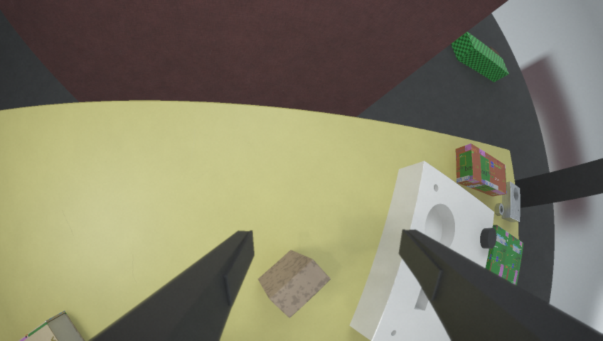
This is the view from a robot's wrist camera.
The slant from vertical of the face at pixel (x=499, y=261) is 90 degrees.
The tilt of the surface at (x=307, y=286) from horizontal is 0 degrees.
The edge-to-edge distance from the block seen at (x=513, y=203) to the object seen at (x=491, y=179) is 4.3 cm.
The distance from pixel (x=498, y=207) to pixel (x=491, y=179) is 8.1 cm.
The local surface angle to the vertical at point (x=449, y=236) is 1 degree.
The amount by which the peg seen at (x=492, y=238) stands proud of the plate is 1.2 cm.
